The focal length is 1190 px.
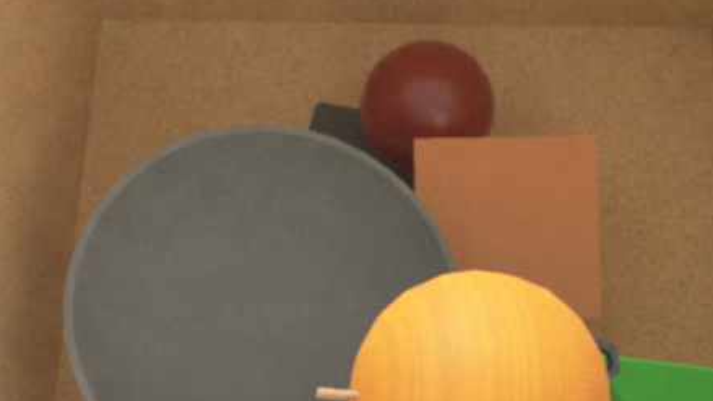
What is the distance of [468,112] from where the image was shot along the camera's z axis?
1.558 feet

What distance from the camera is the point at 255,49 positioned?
54.5cm

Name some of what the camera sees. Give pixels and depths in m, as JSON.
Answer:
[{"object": "tile", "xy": [518, 210], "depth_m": 0.462}, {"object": "ball", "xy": [424, 99], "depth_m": 0.471}, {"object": "bowl", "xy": [242, 309], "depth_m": 0.451}]

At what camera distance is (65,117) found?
19.48 inches

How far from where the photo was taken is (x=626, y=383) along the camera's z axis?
1.190 feet

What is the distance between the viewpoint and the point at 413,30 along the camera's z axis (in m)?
0.547

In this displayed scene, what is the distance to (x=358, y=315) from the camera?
0.458 m

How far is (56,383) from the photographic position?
485 millimetres
